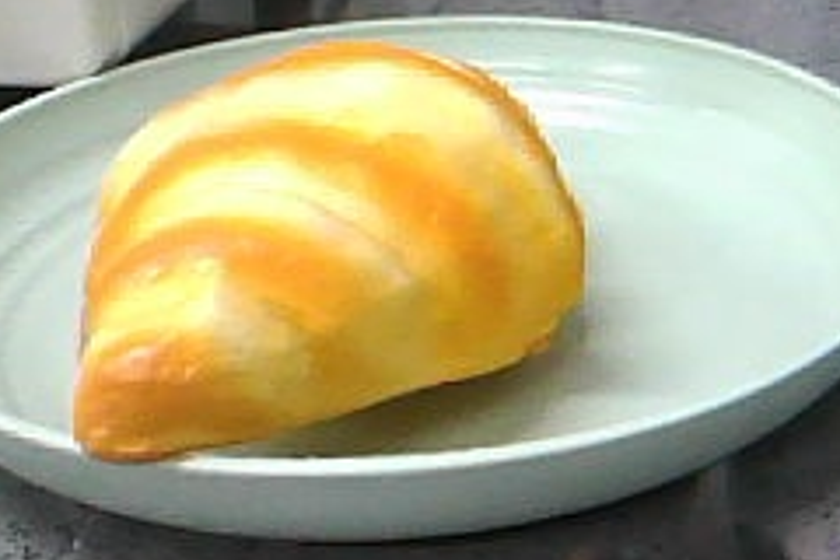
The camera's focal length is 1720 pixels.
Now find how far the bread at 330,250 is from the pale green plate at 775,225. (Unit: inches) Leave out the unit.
5.0
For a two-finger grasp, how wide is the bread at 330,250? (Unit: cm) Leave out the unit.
8.0
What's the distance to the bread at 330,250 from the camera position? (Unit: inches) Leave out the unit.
10.2
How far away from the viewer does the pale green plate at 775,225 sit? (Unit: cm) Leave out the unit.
36.1
